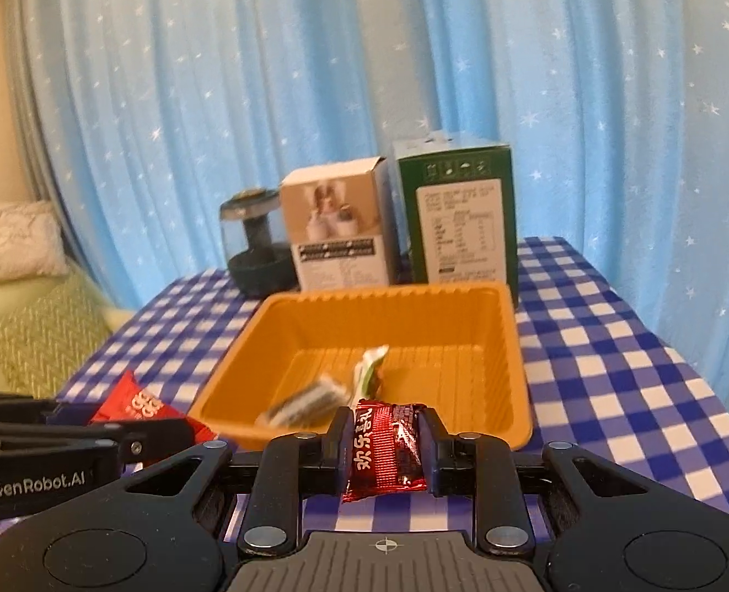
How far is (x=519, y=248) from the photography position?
66.5cm

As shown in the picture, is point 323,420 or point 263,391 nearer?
point 323,420

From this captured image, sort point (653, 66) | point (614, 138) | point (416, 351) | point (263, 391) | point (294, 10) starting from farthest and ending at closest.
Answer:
1. point (294, 10)
2. point (614, 138)
3. point (653, 66)
4. point (416, 351)
5. point (263, 391)

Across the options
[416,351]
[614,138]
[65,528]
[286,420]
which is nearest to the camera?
[65,528]

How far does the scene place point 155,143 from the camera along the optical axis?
3.099 feet

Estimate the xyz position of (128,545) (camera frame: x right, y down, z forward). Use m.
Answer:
(-0.037, 0.038, 0.047)

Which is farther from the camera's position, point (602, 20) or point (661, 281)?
point (661, 281)

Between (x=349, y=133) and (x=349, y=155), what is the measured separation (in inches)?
1.96

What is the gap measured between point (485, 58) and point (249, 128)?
1.695 ft

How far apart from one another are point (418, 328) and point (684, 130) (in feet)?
2.03

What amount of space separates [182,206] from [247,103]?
363mm

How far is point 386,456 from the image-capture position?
0.12 meters

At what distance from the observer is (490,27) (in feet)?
1.90

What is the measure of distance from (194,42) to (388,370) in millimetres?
885

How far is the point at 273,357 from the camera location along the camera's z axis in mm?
440

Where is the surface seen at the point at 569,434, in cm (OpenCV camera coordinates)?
(17.3, 11.6, 30.4)

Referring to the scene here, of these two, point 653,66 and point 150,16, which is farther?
point 150,16

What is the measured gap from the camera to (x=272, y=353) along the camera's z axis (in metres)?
0.44

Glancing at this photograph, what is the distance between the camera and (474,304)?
41.7 cm

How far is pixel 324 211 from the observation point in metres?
0.55

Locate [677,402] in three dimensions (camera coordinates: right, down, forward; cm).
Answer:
(29.4, 9.6, 29.6)

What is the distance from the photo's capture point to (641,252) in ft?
2.21

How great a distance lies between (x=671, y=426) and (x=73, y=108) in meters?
1.67
